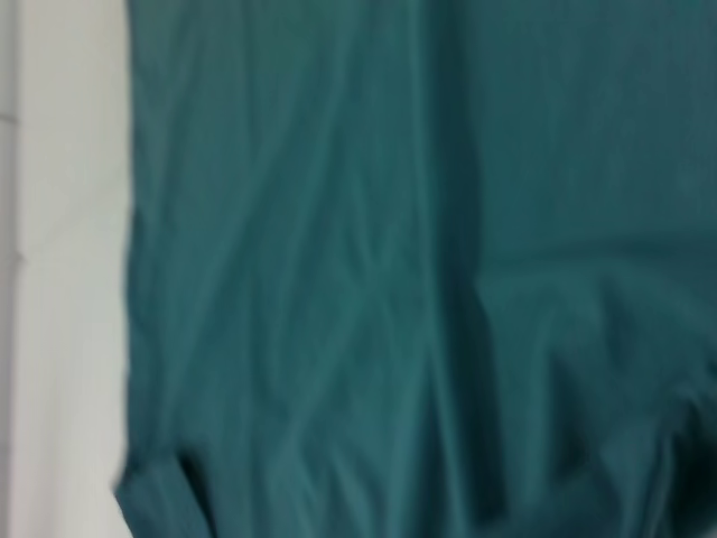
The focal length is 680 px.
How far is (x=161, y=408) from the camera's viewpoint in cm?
46.6

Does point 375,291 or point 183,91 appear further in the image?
point 183,91

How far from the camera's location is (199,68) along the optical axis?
0.48 meters

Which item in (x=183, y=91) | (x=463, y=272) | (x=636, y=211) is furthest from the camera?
(x=183, y=91)

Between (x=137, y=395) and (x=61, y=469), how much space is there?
0.662 ft

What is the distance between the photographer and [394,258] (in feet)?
1.03

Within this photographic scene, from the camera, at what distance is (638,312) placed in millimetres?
226

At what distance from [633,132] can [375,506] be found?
190 mm

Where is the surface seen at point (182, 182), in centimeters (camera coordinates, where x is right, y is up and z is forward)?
(-13.0, 6.4, 48.5)

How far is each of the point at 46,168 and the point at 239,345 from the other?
46.6 centimetres

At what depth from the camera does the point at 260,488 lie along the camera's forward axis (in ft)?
1.23

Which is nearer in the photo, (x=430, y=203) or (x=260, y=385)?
(x=430, y=203)

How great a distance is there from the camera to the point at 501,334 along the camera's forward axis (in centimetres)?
26.3

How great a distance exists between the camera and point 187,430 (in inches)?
17.25

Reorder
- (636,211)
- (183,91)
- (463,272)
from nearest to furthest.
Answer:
(636,211) → (463,272) → (183,91)

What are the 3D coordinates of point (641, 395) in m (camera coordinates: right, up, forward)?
(0.090, -0.040, 0.221)

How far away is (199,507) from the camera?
0.41 meters

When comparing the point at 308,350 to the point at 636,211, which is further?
the point at 308,350

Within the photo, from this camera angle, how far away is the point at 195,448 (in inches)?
16.90

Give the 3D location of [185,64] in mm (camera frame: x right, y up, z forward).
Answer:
(-130, 151, 497)

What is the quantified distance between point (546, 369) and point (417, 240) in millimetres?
87

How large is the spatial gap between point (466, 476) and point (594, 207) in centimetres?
11.1

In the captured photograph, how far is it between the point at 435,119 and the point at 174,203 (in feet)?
0.84
